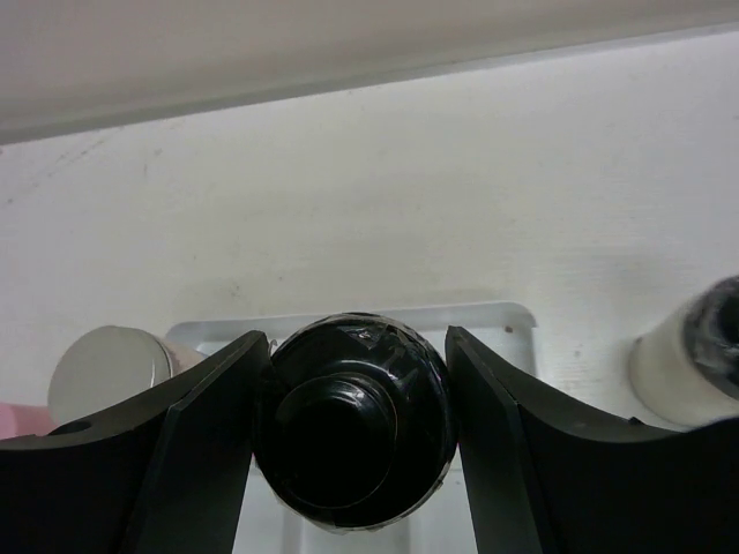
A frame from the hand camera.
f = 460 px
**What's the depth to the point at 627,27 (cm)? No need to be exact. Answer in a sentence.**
In this image, the depth of the point at 627,27 is roughly 41 cm.

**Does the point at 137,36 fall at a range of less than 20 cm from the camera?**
No

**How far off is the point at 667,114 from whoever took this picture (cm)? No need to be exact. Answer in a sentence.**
The range from the camera to the point at 667,114 is 36 cm.

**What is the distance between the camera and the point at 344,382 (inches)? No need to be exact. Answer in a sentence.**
The point at 344,382 is at a depth of 4 in.

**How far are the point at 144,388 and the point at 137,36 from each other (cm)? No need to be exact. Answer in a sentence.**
The point at 144,388 and the point at 137,36 sit about 40 cm from each other.

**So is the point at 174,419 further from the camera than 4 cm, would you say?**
Yes

